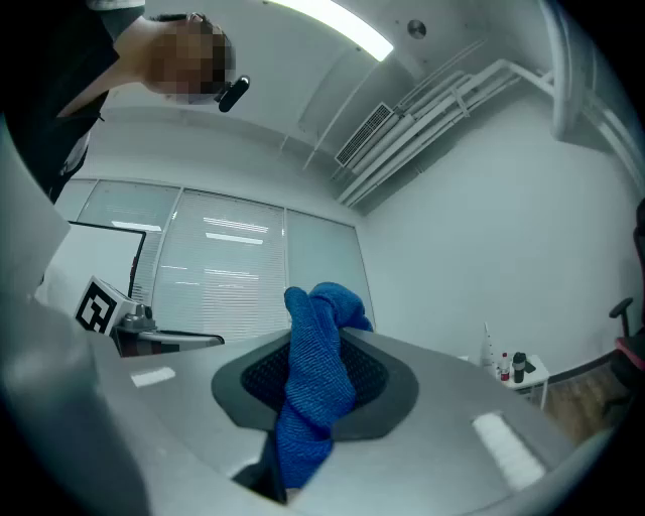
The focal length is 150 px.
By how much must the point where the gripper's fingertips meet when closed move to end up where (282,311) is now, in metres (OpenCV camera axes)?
(-0.330, 0.444, 1.138)

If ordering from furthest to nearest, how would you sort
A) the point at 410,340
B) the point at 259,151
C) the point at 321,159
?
the point at 321,159 → the point at 259,151 → the point at 410,340

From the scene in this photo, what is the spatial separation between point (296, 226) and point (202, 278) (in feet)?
3.505

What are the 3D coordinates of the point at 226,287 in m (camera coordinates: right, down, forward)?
(-0.754, 0.265, 1.075)

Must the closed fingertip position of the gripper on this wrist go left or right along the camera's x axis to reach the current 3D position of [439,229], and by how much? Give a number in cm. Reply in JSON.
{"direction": "right", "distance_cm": 127.7}

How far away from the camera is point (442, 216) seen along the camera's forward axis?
1.365m

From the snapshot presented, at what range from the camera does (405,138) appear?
1.309m

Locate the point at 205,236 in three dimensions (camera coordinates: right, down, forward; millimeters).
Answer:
(-996, -153, 1112)

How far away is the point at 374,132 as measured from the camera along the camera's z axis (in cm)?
136.5

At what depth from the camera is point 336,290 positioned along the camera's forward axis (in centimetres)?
11.4

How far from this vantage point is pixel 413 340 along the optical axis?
145.5 centimetres

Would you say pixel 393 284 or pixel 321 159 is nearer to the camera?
pixel 393 284

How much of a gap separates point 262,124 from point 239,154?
0.502m

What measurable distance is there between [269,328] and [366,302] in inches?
45.98

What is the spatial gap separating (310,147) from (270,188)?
3.470 feet

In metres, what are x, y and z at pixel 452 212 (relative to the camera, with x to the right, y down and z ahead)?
(1.361, -0.440, 1.278)

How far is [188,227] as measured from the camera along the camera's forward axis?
1.053m

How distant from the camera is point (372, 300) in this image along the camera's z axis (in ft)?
5.945

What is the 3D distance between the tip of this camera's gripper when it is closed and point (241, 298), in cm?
122.2

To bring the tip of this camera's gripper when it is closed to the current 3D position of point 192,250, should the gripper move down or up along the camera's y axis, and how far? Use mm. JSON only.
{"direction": "up", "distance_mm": 84}

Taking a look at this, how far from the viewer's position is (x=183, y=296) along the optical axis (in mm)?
873

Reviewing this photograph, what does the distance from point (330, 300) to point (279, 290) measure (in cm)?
128.8

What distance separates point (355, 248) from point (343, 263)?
359 mm

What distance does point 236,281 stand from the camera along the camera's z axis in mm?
1135

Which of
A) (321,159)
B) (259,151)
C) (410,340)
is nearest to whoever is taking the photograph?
(410,340)
